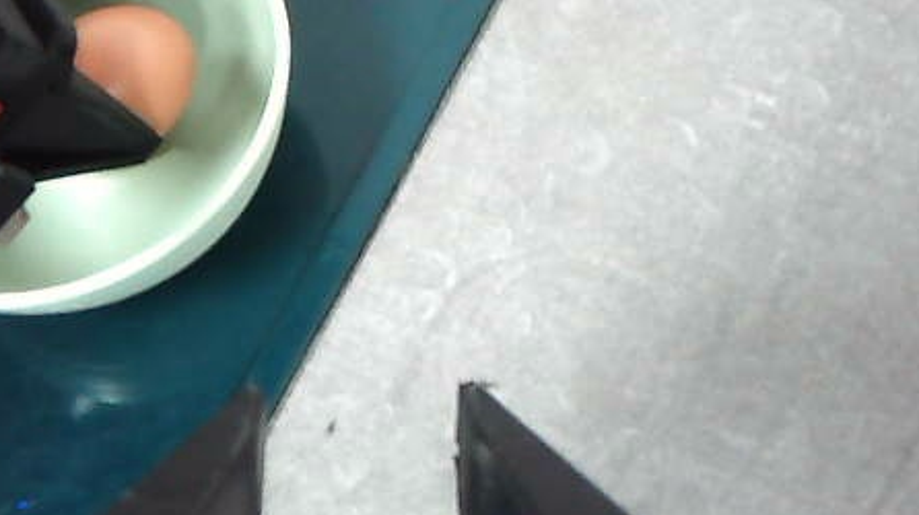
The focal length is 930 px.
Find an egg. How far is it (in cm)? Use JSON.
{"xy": [137, 50], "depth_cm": 27.2}
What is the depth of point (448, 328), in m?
0.278
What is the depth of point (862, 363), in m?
0.265
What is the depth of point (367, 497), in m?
0.261
